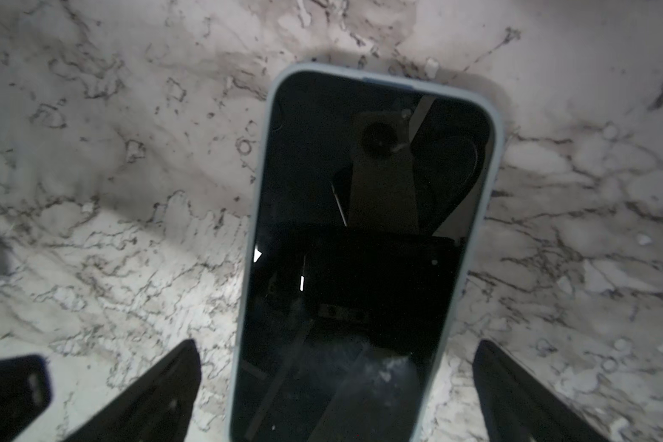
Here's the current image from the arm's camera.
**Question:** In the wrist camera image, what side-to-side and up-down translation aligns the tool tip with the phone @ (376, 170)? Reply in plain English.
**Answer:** Centering the claw on the phone means moving it 14 mm to the right and 53 mm up.

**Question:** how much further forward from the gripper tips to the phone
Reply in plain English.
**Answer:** Counting only the direction the gripper points, the phone is ahead of the jaw tips by 24 mm.

